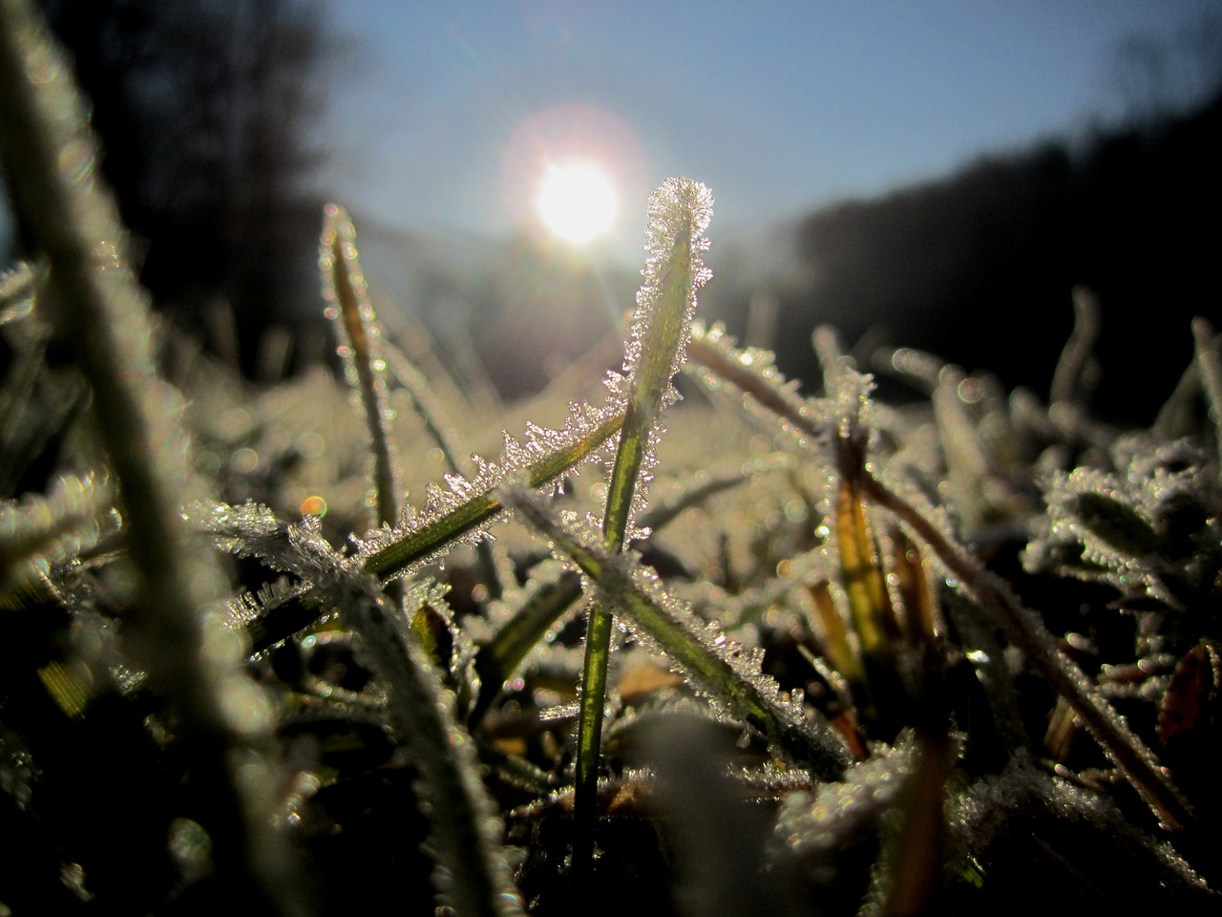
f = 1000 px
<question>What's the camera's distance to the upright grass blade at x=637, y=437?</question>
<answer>6.6 cm</answer>
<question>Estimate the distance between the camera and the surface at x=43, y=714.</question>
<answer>6.0 cm</answer>
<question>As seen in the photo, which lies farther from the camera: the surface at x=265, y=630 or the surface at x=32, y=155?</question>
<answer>the surface at x=265, y=630</answer>
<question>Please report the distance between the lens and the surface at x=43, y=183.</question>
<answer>3.7 cm</answer>
